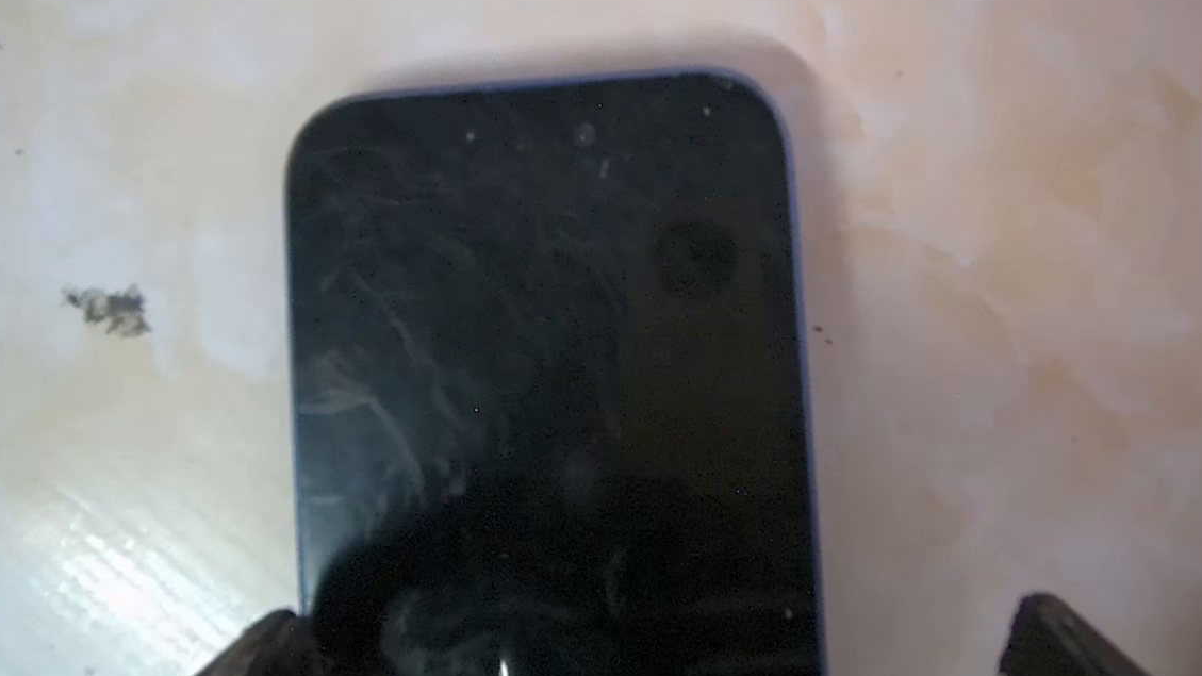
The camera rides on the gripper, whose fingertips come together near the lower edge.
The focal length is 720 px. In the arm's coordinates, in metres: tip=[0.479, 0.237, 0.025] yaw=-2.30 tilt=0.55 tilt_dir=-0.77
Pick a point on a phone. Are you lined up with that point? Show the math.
Phone: pixel (556, 501)
Where the gripper would land: (648, 635)
Offset right in the image ≈ -0.012 m
Offset up in the image ≈ 0.016 m
Image right, in the arm's axes = (cos(yaw), sin(yaw)) = (cos(-2.30), sin(-2.30)) = (-0.666, -0.746)
Image up, in the arm's axes = (-sin(yaw), cos(yaw)) = (0.746, -0.666)
Move = offset right × image right + offset up × image up = -0.012 × (-0.666, -0.746) + 0.016 × (0.746, -0.666) = (0.020, -0.002) m
New position = tip + move = (0.479, 0.237) + (0.020, -0.002) = (0.499, 0.235) m
Distance to move = √(0.020² + (-0.002)²) = 0.02010 m
Lined up (within 0.02 m)? 0.02010 ≥ 0.02, so no
